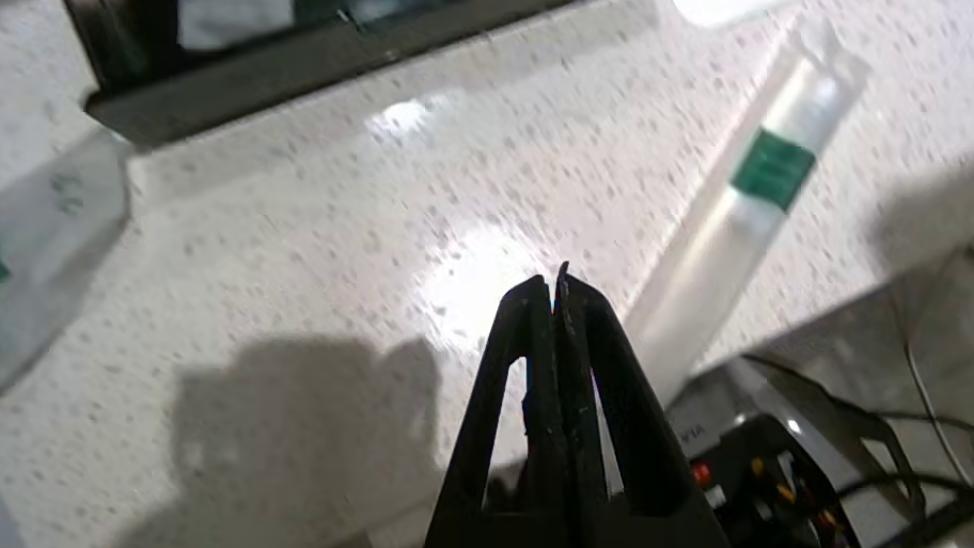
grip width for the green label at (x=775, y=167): 2.7 centimetres.
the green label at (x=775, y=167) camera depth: 29.3 centimetres.
